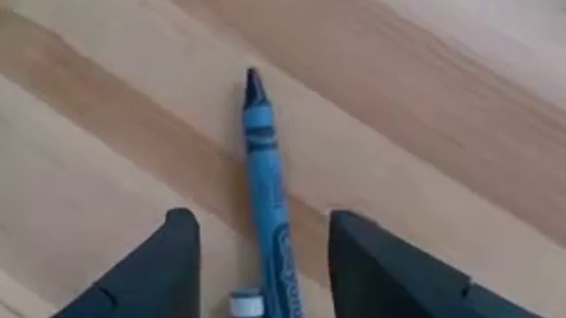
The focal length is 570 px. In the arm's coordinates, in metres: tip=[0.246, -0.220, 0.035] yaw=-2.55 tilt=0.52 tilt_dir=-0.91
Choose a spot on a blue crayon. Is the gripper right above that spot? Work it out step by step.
Blue crayon: at (264, 162)
Spot straight below the gripper: (264, 233)
Offset right in the image ~ 0.001 m
Offset up in the image ~ 0.019 m
Image right, in the arm's axes = (cos(yaw), sin(yaw)) = (cos(-2.55), sin(-2.55)) = (-0.830, -0.558)
Image up, in the arm's axes = (-sin(yaw), cos(yaw)) = (0.558, -0.830)
Move = offset right * image right + offset up * image up = 0.001 * (-0.830, -0.558) + 0.019 * (0.558, -0.830) = (0.010, -0.016) m
Target = tip + move = (0.246, -0.220) + (0.010, -0.016) = (0.256, -0.236) m
Length of the move = sqrt(0.010**2 + (-0.016)**2) = 0.019 m
Lined up (within 0.02 m)? 0.019 < 0.02, so yes
